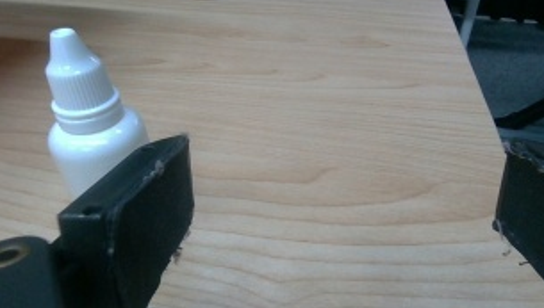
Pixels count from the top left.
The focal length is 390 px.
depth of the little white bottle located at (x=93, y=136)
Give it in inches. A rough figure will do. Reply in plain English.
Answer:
From the viewpoint of this photo, the little white bottle located at (x=93, y=136) is 5 inches away.
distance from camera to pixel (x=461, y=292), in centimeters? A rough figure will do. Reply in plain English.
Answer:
Looking through the camera, pixel (x=461, y=292) is about 14 centimeters away.
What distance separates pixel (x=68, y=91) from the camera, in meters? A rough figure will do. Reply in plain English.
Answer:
In camera coordinates, pixel (x=68, y=91) has a depth of 0.12 meters.
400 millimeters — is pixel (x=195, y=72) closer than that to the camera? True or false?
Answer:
true
